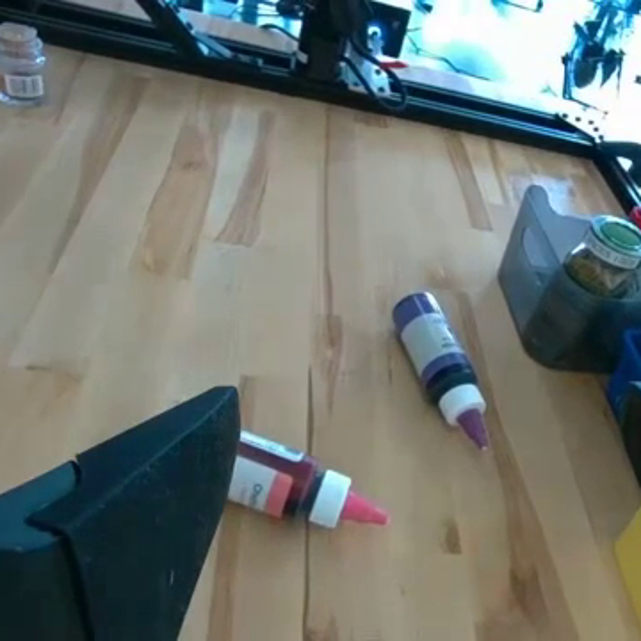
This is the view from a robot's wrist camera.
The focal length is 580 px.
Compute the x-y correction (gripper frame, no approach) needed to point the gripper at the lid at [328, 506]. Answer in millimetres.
41 millimetres to the left, then 136 millimetres down
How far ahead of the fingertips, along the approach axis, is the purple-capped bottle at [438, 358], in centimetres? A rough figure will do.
25 centimetres
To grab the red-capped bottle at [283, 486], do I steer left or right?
left
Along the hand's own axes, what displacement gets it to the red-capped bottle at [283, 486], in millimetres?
63 millimetres to the left, then 124 millimetres down, then 145 millimetres forward
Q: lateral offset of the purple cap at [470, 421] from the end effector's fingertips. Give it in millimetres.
41 millimetres to the right
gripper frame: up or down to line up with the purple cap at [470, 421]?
down
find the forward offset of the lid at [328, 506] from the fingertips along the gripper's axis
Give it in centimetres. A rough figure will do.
15 centimetres
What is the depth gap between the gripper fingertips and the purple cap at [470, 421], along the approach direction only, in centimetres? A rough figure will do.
22 centimetres
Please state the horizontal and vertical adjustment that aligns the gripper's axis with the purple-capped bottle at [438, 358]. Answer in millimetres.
22 millimetres to the right, then 102 millimetres down
